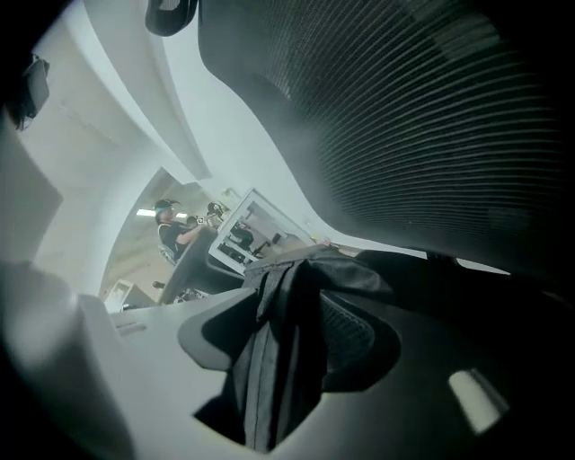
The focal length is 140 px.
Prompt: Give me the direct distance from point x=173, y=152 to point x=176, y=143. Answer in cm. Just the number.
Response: 8.6

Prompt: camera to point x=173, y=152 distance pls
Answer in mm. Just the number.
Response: 818

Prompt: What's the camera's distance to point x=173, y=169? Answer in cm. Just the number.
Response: 149.1

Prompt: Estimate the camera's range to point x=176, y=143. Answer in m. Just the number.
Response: 0.774

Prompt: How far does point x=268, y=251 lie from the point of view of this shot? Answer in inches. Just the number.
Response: 83.4

